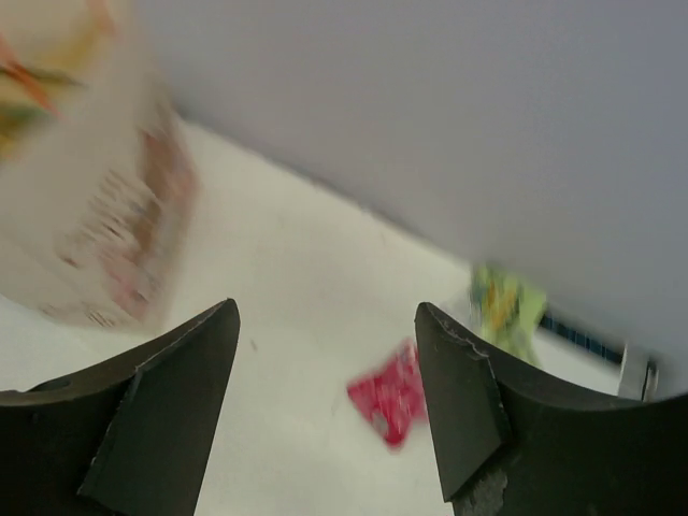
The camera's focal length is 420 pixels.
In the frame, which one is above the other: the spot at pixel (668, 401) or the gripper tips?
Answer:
The gripper tips.
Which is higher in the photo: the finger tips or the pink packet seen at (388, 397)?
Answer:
The finger tips.
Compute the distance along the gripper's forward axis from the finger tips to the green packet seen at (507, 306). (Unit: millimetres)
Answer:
201 millimetres.
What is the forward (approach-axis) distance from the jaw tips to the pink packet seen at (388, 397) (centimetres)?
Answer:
9.3 centimetres.
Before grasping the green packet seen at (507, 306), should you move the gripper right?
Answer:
Yes.
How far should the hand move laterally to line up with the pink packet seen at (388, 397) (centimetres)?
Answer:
5.3 centimetres right.
